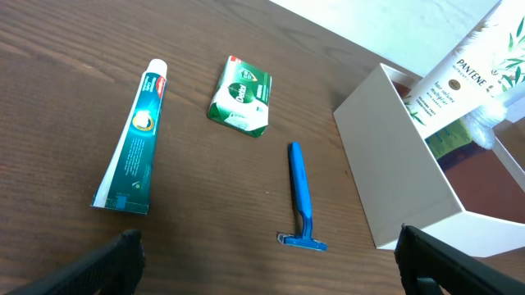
Input: teleop check: sideways distance from claw to the razor at (301, 241)?
Output: right 3.0 centimetres
Input: Does the TCP fall short of the green soap packet at (239, 105) after 30 centimetres along its heading? (Y/N)
Output: N
Input: Within 1 centimetre, is the end effector aimed at the green soap packet at (239, 105)? (Y/N)
Output: N
Input: Going 15 centimetres along the direction the fingers point: short of the razor at (301, 241) still? (Y/N)
Output: N
